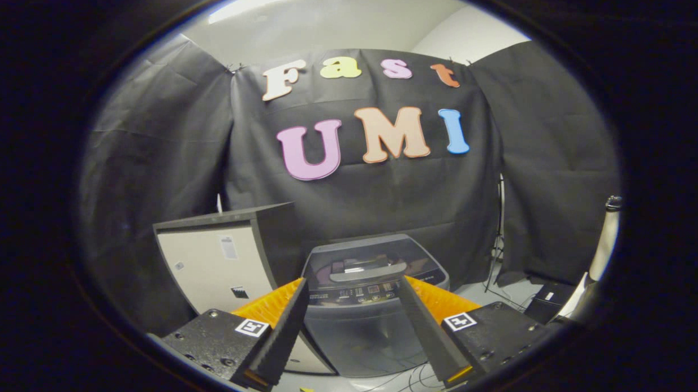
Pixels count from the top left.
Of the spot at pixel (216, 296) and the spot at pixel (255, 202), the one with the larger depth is the spot at pixel (255, 202).
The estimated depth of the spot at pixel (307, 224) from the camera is 33.4 in.
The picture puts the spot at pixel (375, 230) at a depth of 33.7 in.
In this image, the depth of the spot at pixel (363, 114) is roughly 30.7 in.
